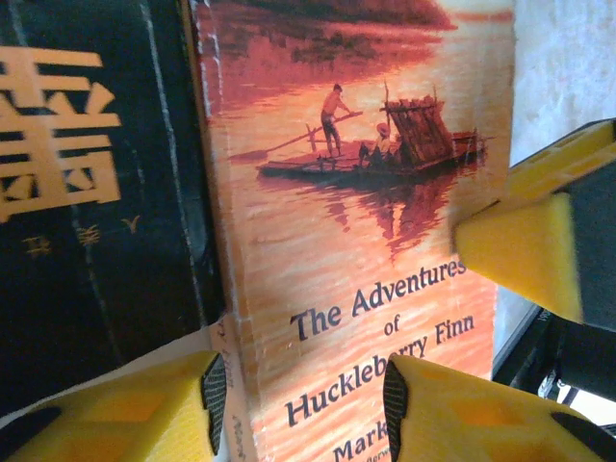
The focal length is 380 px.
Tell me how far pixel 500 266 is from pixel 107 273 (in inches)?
4.17

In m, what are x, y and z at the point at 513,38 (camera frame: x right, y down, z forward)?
(0.073, -0.067, 0.129)

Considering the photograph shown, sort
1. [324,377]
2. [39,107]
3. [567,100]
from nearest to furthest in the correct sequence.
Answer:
[39,107]
[324,377]
[567,100]

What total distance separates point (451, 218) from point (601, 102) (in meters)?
0.314

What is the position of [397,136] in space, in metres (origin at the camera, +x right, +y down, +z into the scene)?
(0.028, -0.028, 0.110)

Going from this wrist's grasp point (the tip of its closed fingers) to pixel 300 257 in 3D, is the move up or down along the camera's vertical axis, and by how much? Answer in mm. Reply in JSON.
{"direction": "up", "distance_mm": 28}

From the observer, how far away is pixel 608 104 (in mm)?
345

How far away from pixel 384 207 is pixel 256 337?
0.052 metres

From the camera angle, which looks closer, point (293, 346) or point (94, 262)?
point (94, 262)

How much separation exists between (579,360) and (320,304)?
0.888 ft

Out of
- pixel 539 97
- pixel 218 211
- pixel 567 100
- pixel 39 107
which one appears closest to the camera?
pixel 39 107

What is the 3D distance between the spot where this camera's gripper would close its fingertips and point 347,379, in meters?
0.025

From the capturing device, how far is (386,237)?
113 millimetres

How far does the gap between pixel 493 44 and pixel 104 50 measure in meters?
0.118

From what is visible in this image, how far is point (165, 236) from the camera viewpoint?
0.079 m

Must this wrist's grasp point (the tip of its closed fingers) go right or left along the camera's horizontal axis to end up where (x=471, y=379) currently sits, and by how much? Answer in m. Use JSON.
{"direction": "right", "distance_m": 0.033}

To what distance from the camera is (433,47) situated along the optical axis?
0.112 m

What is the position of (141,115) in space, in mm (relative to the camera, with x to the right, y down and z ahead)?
(-31, -23, 74)

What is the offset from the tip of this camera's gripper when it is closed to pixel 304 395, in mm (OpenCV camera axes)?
(0, 11, 12)

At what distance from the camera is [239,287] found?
0.293ft

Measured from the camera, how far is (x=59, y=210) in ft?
0.216

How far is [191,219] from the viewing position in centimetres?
8.3

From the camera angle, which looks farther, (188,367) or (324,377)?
(324,377)

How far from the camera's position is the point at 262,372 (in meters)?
0.097

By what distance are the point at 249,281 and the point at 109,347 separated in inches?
1.27

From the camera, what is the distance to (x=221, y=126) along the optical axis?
8.1 cm

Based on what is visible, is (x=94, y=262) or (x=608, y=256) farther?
(x=608, y=256)
